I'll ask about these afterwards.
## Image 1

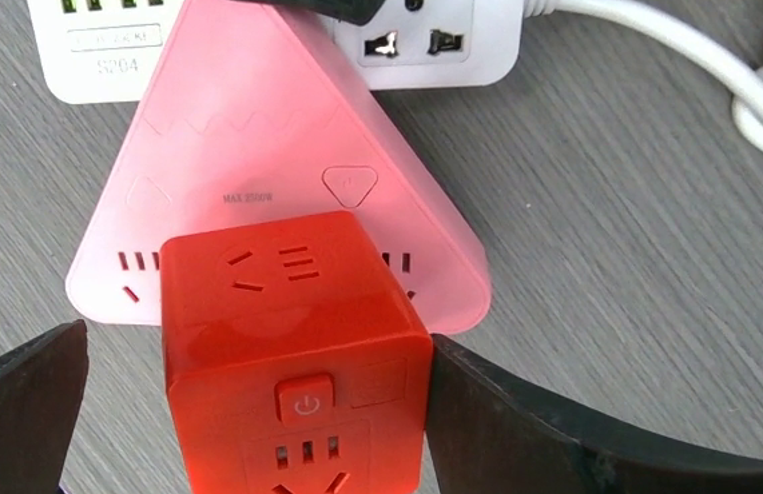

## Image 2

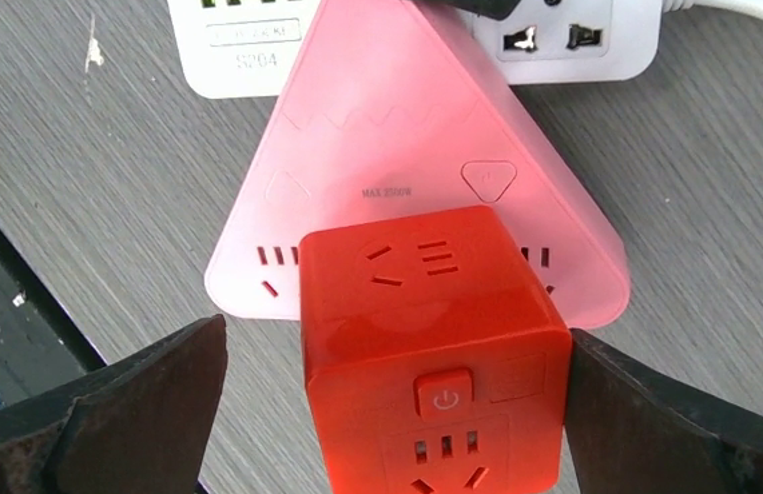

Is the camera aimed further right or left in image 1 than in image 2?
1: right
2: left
1
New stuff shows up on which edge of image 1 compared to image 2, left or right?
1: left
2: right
2
